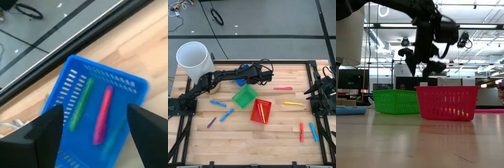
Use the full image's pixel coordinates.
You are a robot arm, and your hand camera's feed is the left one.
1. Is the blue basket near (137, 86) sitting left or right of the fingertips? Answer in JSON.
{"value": "right"}
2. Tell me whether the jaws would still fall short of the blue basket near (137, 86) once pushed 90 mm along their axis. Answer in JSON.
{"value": false}
